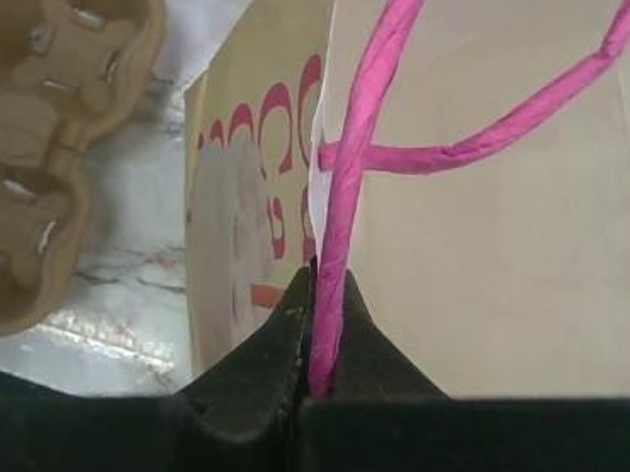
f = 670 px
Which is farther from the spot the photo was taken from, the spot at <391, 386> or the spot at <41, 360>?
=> The spot at <41, 360> is the more distant one.
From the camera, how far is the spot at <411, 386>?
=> It's roughly 8.4 cm from the lens.
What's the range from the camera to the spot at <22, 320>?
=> Its depth is about 35.4 cm.
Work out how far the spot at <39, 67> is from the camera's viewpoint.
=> 39.1 cm or so.
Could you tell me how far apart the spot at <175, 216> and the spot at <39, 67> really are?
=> Roughly 11.7 cm in a straight line.
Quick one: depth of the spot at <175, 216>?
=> 40.2 cm.
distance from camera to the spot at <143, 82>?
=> I'd say 35.6 cm.
